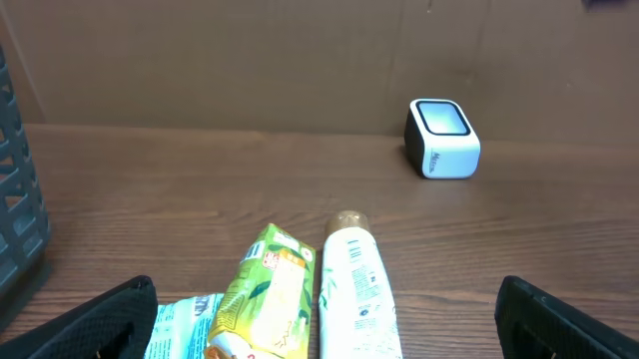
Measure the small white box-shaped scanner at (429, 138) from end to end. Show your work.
Actual size ≈ 11.0 cm
Edges: (404, 138), (477, 138)
Size in the image = 477 - 404 = 73 px
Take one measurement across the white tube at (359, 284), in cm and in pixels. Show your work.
Actual size ≈ 5.7 cm
Edges: (321, 284), (388, 284)
Size in the image = 388 - 321 = 67 px
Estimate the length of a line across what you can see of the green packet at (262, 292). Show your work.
Actual size ≈ 6.7 cm
Edges: (226, 290), (312, 297)
Size in the image = √((312 - 226)² + (297 - 290)²) = 86 px
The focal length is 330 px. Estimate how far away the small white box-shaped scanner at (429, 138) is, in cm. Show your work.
Depth = focal length × actual size / size in the image = 330 × 11.0 / 73 = 49.7 cm
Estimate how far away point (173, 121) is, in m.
0.62
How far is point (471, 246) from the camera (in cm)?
37.1
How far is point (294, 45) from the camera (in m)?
0.56
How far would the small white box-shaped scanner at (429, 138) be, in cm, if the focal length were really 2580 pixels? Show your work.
Depth = focal length × actual size / size in the image = 2580 × 11.0 / 73 = 388.8 cm
